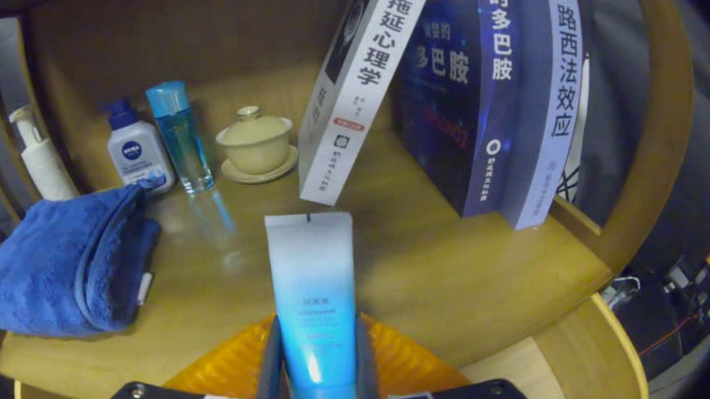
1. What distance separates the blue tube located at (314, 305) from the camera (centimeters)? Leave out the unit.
11.8
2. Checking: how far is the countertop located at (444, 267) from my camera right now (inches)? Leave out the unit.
8.0
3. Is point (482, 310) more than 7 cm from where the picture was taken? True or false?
true
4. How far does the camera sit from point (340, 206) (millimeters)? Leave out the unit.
274
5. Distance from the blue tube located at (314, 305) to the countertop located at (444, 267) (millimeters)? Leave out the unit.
117
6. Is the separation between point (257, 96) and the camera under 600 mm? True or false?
true
